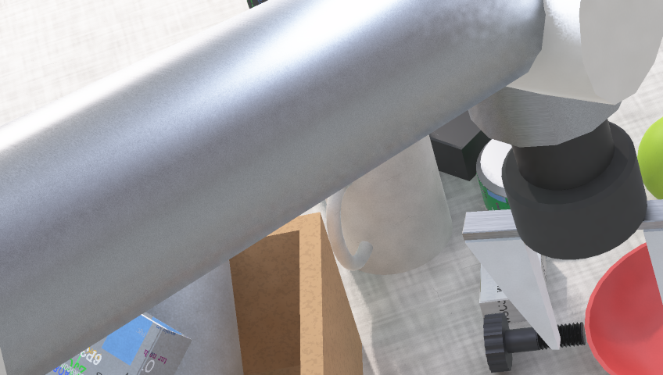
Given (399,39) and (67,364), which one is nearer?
(399,39)

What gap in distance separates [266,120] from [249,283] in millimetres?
665

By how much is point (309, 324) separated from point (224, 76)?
0.573 meters

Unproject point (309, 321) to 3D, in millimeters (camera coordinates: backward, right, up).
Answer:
(-1311, -13, -82)

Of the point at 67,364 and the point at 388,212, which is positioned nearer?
the point at 67,364

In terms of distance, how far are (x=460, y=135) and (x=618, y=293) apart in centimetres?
24.0

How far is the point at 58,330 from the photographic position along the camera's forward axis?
660 mm

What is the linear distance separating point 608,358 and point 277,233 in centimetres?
22.5

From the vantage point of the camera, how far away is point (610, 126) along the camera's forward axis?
1062 millimetres

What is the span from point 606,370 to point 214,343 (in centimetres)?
24.5

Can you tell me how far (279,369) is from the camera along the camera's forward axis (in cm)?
145.7

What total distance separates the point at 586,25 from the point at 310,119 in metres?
0.192

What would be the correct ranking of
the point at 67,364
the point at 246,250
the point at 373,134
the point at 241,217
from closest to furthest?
the point at 241,217 → the point at 373,134 → the point at 67,364 → the point at 246,250

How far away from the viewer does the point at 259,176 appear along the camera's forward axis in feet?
2.436

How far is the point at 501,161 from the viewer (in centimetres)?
151.8

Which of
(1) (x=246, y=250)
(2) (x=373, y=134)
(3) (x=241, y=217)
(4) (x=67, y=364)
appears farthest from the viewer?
(1) (x=246, y=250)

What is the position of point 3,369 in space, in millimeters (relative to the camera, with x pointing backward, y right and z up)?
(-611, -93, -52)

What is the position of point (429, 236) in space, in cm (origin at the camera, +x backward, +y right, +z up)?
(-149.9, 6.8, -3.4)

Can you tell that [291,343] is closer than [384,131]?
No

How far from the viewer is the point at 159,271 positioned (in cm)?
70.2

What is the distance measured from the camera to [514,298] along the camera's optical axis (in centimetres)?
112.4

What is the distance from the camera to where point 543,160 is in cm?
102.4

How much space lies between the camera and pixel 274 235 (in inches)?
54.38
